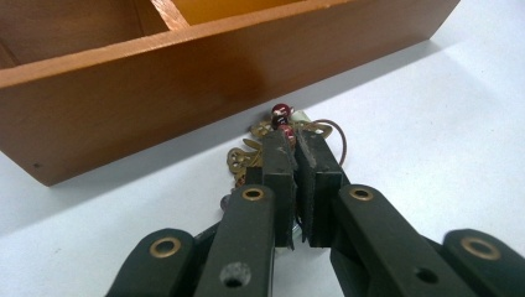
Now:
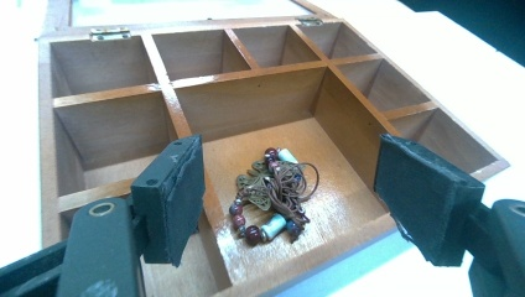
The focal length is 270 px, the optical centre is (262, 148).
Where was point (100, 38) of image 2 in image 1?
out of view
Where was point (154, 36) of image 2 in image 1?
out of view
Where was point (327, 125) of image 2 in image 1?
out of view
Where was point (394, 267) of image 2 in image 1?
[367, 89]
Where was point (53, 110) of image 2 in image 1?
out of view
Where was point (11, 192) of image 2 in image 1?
out of view
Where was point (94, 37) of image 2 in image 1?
out of view
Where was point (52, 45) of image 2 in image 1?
out of view
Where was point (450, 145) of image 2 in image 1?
out of view
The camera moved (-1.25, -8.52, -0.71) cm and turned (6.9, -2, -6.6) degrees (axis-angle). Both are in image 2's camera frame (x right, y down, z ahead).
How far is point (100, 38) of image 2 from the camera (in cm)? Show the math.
Same point in image 1: out of view, so can't triangulate
Estimated depth ≈ 18.6 cm
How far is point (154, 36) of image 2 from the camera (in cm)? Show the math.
Same point in image 1: out of view, so can't triangulate
Estimated depth ≈ 20.1 cm
